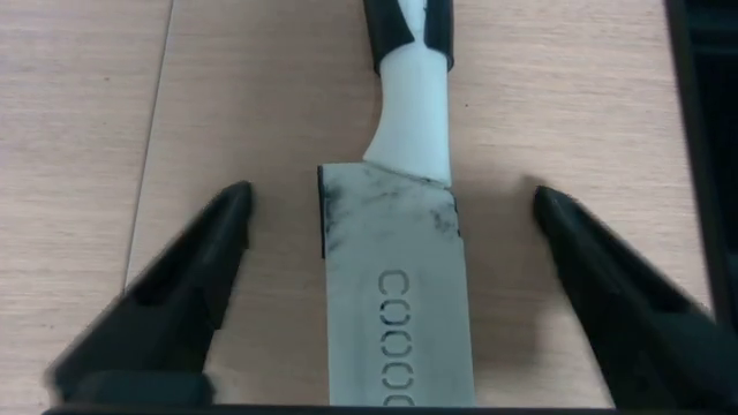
From the viewpoint of this photo, the spot at pixel (575, 383) is 13cm away.
Between the spot at pixel (296, 379) and the spot at pixel (135, 262), the distance is 7cm.
A straight line from the spot at pixel (505, 88) to the spot at pixel (532, 137) would be 2cm long.
From the lens, the spot at pixel (135, 262) is about 14cm away.
Between the spot at pixel (505, 88) and the spot at pixel (296, 379), the one that lies farther from the camera is the spot at pixel (505, 88).
The depth of the spot at pixel (657, 117) is 14cm.
The distance between the lens and the spot at pixel (532, 137) is 15cm.
From the spot at pixel (329, 89) to the spot at pixel (657, 117) it is 13cm.
